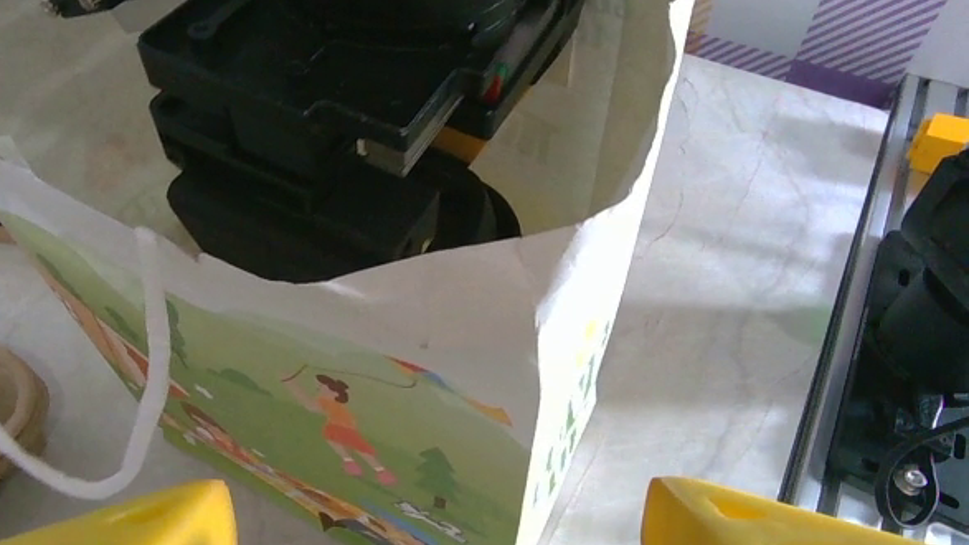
### Which way is the paper bag at (408, 349) from the fingertips, left or right, and how far, in cm?
left: 0.5cm

### From the fingertips, how far forward (along the gripper axis) is the paper bag at (408, 349), in cm?
4.5cm

